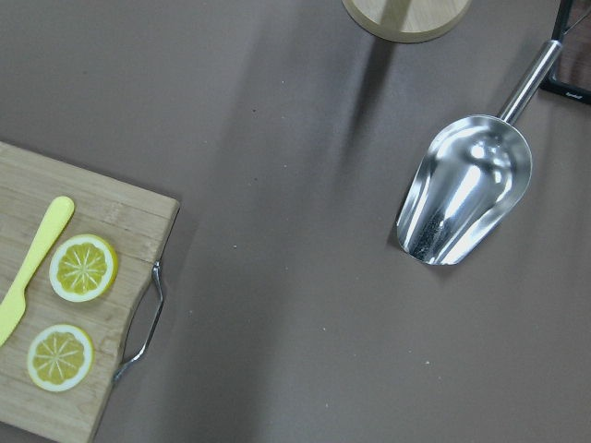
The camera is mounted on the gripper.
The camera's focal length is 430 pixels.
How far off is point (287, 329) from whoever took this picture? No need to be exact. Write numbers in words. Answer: forty-one centimetres
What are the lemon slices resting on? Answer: a wooden cutting board
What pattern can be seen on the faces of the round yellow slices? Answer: segments spreading out from the centre
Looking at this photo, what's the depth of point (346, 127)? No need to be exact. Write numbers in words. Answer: forty-four centimetres
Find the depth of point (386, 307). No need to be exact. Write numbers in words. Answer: forty-one centimetres
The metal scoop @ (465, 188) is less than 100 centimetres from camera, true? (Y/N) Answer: Y
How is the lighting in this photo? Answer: The lighting is fairly dim, with bright reflections on the shiny metal.
